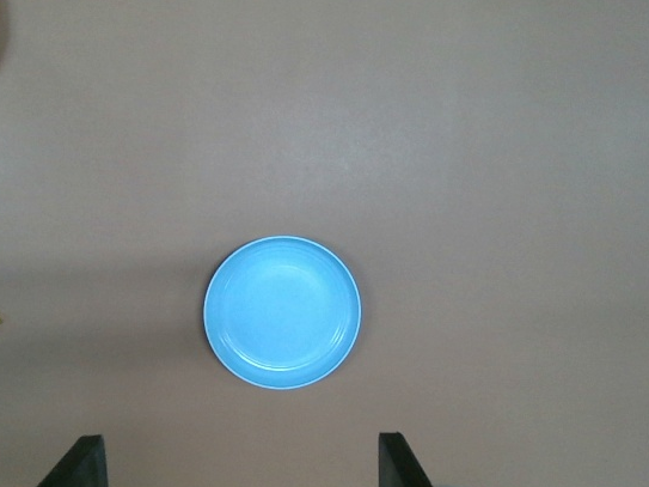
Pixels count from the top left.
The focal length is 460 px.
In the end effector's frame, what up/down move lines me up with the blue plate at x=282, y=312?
1.7 inches down
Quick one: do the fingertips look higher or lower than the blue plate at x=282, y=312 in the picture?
lower
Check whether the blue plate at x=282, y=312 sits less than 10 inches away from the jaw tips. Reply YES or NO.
NO
